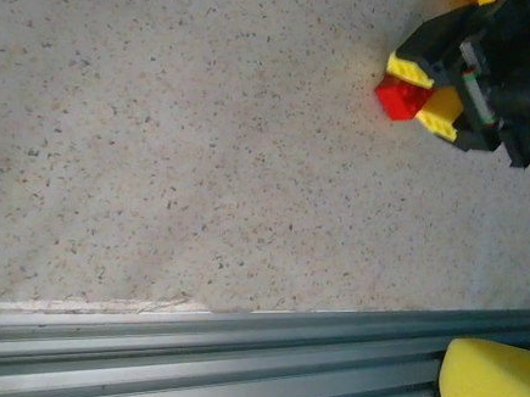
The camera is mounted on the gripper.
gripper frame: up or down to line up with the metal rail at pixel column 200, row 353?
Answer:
down
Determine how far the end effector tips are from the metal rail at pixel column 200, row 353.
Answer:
9.4 in
